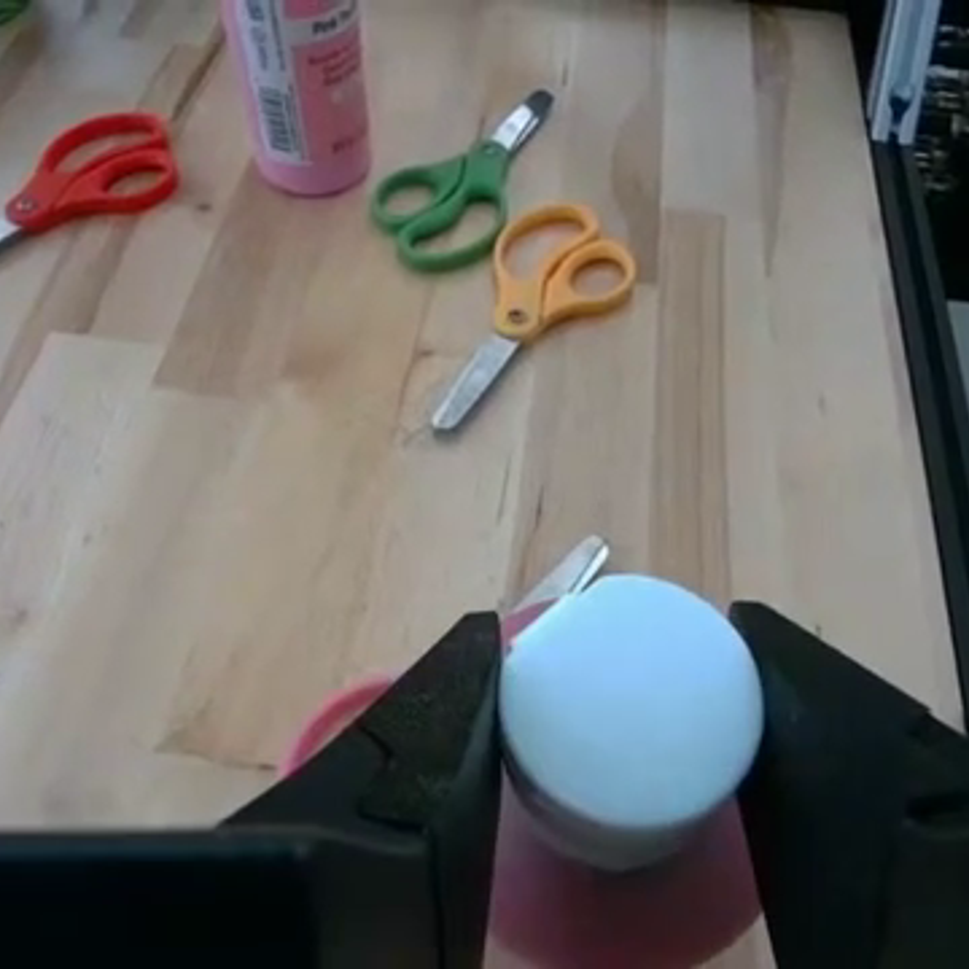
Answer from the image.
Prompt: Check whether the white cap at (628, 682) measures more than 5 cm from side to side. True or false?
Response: false

